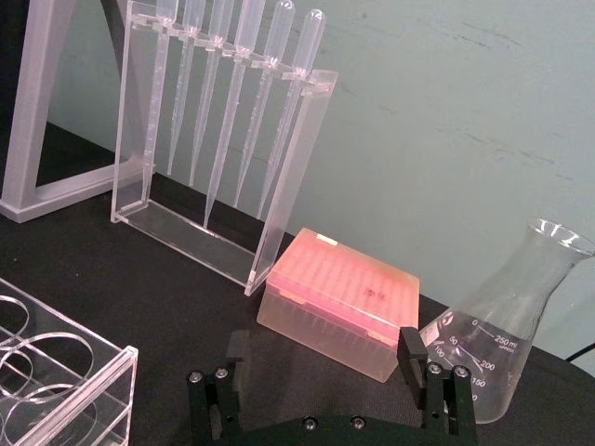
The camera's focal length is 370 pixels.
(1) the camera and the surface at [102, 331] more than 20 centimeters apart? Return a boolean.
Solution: true
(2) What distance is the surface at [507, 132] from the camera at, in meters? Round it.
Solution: 0.58 meters
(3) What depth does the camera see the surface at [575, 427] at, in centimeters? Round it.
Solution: 31 centimeters
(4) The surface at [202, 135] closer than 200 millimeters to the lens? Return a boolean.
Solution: false
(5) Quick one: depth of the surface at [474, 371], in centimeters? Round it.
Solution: 25 centimeters
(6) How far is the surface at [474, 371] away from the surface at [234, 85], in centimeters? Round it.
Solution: 27 centimeters
